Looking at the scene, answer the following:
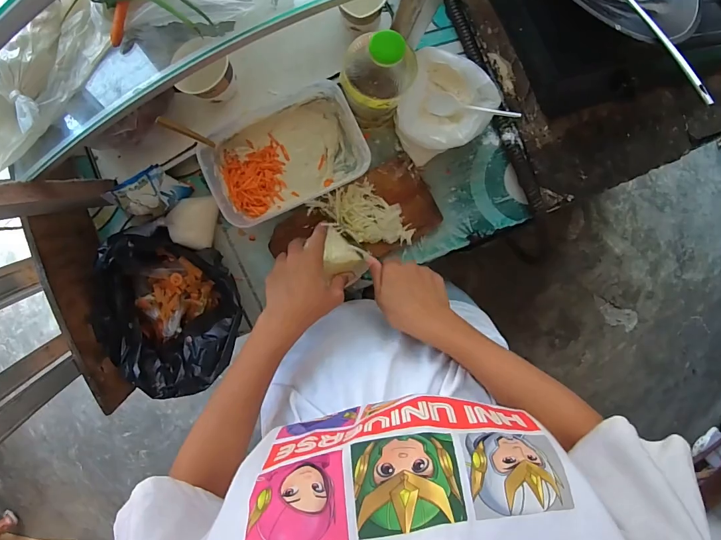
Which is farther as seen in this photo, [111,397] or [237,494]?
[111,397]

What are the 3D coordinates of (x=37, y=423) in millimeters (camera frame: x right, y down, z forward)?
(-1565, 746, 1409)

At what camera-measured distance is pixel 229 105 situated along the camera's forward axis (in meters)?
0.501

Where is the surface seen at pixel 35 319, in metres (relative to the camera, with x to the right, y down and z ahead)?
(-1.356, 0.208, 1.299)

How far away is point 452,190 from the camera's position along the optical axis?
1.864 feet

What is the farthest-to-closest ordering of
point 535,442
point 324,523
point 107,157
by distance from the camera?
point 107,157 > point 535,442 > point 324,523

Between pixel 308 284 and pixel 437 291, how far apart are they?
0.480 feet

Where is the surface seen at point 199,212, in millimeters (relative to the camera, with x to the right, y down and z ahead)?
(-218, -78, 522)

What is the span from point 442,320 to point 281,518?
281 mm

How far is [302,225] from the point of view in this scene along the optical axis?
572 millimetres

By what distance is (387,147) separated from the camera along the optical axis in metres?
0.551

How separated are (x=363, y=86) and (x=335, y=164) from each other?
0.198 m

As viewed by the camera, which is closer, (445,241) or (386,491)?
(386,491)

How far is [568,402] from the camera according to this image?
347 millimetres

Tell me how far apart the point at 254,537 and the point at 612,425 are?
296 millimetres

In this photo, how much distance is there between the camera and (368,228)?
1.802 ft

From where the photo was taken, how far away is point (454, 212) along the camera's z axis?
1.879 feet

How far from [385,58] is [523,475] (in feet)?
1.096

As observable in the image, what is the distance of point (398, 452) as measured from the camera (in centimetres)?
24.4

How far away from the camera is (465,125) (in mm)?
465

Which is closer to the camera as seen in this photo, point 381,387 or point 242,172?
point 381,387

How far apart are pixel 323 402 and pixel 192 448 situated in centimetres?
14.4

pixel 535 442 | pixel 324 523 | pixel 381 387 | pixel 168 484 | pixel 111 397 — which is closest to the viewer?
pixel 324 523
